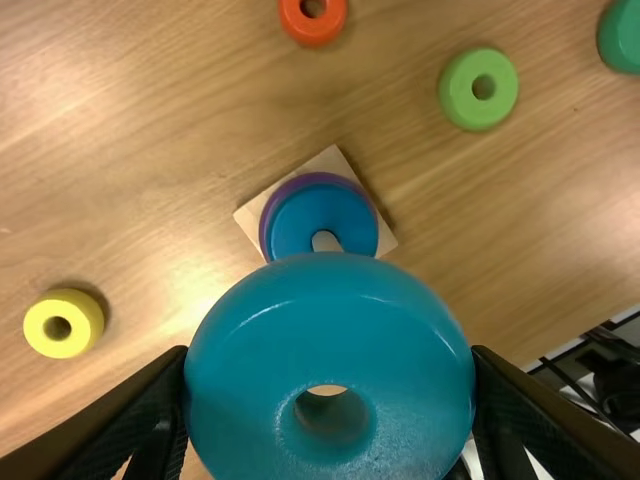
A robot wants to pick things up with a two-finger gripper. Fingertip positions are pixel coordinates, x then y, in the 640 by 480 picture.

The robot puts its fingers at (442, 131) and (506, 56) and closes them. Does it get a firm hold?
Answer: Yes

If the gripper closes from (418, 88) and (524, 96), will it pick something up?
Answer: Yes

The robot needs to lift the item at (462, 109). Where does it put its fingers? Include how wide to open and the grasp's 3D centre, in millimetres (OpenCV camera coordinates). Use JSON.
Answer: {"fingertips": [[458, 38], [484, 143]], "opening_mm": 74, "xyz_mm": [106, -103, 276]}

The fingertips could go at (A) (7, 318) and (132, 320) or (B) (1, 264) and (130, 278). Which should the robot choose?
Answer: A

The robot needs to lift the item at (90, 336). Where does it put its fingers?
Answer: [[35, 282], [105, 353]]

